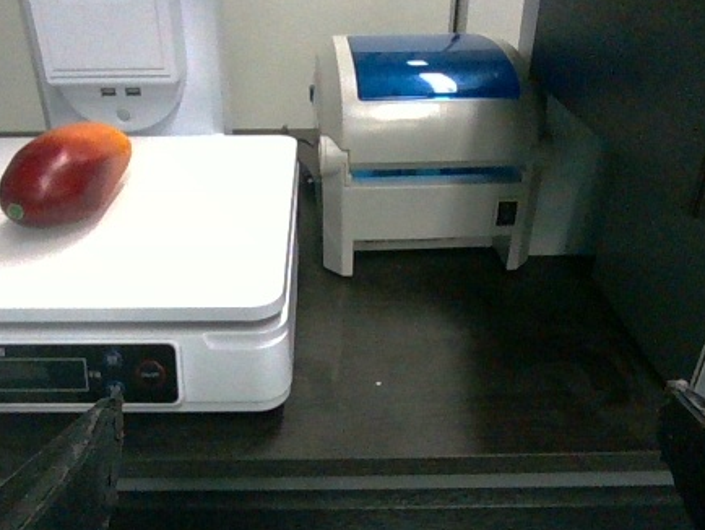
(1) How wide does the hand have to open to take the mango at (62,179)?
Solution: Approximately 3.0 inches.
